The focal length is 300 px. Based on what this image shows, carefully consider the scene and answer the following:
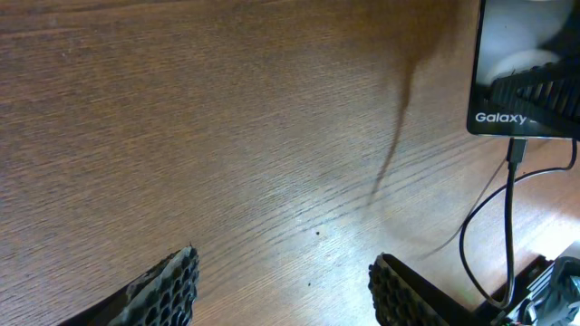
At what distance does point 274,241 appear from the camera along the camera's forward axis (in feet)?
0.705

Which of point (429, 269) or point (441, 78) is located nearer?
point (441, 78)

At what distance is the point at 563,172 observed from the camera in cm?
47.7

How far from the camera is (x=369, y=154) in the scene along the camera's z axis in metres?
0.237

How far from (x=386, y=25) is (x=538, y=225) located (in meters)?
0.505

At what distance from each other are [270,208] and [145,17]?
0.434 ft

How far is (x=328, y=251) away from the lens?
248 millimetres

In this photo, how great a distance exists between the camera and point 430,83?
0.815ft

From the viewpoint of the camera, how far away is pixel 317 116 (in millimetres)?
201

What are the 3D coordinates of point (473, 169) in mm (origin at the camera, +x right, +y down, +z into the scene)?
(206, 7, 329)

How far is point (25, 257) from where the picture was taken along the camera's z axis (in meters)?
0.141

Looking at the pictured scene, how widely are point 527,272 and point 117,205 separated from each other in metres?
0.671

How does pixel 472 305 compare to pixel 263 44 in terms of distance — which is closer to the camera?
pixel 263 44

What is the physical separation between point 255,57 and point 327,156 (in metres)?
0.087

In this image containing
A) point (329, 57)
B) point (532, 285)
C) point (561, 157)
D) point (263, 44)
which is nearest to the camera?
point (263, 44)

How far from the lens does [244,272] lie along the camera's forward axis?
0.209 m

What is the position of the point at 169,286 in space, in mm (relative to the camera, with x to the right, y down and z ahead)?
(-30, 31, 74)
